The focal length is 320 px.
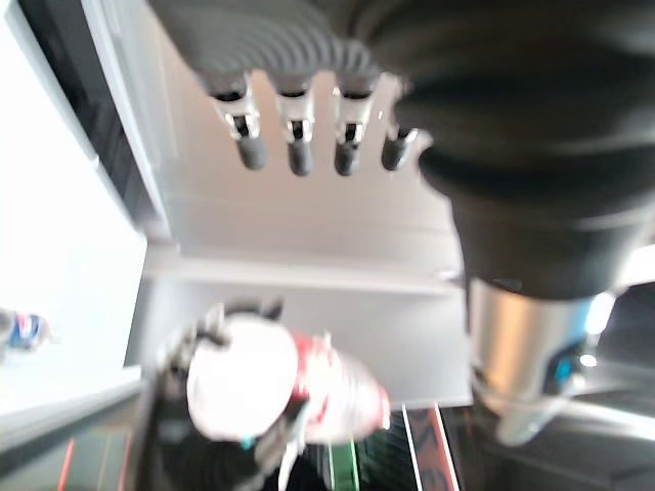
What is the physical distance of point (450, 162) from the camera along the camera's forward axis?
68 millimetres

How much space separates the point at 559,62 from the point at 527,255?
0.042 m

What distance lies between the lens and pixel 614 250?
67mm

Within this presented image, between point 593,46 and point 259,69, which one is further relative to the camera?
point 259,69

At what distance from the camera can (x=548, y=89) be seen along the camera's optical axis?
0.157 feet

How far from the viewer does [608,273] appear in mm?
70

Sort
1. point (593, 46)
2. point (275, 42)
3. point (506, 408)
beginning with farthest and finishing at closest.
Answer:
point (506, 408)
point (275, 42)
point (593, 46)

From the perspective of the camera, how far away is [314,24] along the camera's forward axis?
0.195 feet

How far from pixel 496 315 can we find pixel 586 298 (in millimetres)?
22

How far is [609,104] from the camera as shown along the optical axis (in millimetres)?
47

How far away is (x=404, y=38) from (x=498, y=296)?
0.067 meters

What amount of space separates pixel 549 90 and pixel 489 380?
0.313 ft

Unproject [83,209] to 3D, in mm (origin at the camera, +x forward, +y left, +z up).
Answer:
(541, 426, 92)

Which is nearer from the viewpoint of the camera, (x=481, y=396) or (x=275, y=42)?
(x=275, y=42)

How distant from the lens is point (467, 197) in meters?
0.070

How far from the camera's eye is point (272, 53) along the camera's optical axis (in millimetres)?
69

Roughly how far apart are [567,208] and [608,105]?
19 millimetres

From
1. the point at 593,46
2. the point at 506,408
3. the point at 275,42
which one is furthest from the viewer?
the point at 506,408

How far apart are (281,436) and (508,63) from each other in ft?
0.760

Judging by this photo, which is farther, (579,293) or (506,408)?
(506,408)

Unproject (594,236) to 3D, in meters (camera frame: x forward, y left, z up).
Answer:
(0.065, -0.053, 0.005)

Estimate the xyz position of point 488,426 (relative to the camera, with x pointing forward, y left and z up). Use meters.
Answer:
(0.126, -0.061, -0.064)

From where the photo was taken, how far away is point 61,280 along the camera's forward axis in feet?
1.675
